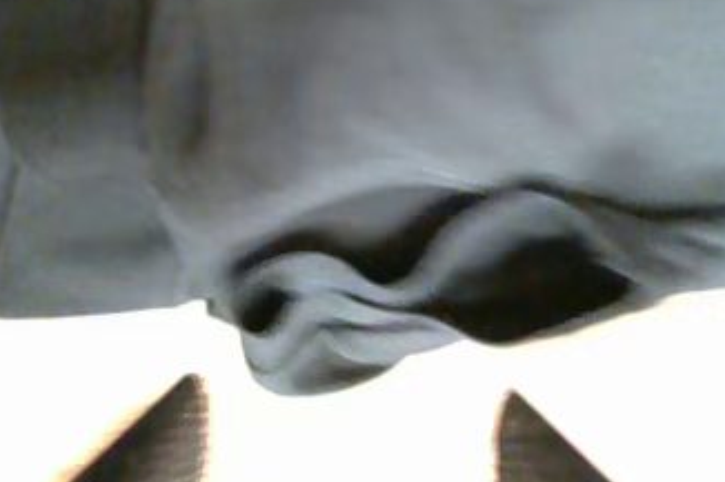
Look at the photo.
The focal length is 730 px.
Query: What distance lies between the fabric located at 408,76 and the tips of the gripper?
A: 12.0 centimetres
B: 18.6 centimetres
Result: A: 12.0 centimetres
